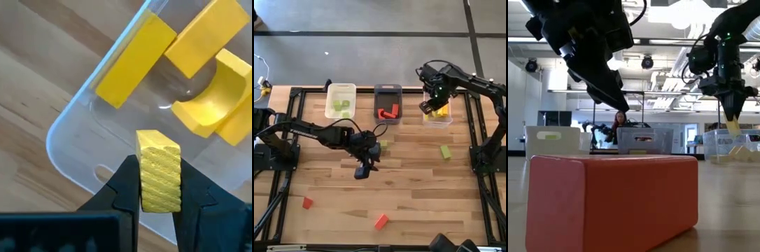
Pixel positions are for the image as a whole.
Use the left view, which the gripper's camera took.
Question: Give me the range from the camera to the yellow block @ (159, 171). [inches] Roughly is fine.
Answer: about 3 inches

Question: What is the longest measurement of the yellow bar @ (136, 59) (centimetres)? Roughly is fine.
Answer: about 7 centimetres

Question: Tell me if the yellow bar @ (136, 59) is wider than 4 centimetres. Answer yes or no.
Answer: no

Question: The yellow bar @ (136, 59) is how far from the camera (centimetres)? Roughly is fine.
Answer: about 17 centimetres

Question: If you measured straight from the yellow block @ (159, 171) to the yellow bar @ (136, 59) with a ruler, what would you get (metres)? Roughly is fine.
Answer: about 0.11 metres

